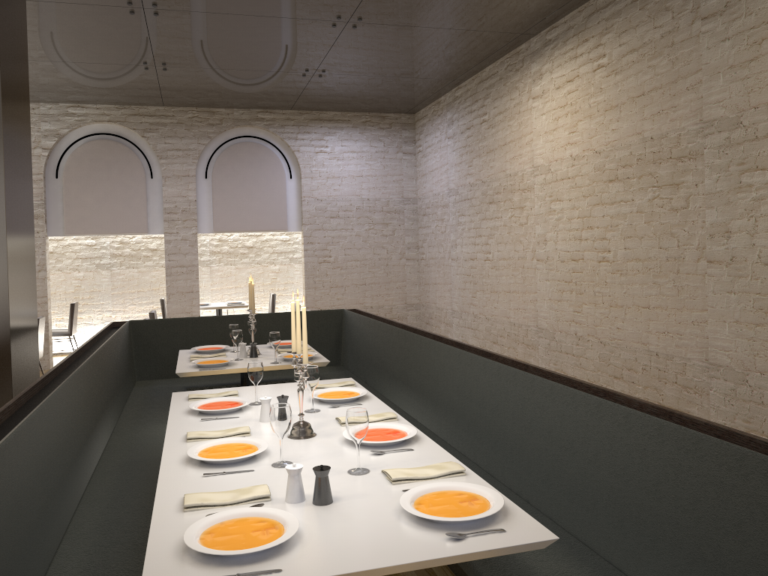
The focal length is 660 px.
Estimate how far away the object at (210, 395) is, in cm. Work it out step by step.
Edge pixels: (188, 397), (238, 392)
Actual size: about 28.7 cm
Size in pixels = sqrt((238 - 188)^2 + (397 - 392)^2) = 50 px
Depth = focal length * actual size / size in pixels = 660 * 28.7 / 50 = 378.8 cm
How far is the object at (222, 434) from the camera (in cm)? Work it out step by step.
Edge pixels: (186, 437), (250, 430)
Actual size: about 29.1 cm
Size in pixels = sqrt((250 - 186)^2 + (437 - 430)^2) = 64 px
Depth = focal length * actual size / size in pixels = 660 * 29.1 / 64 = 300.1 cm
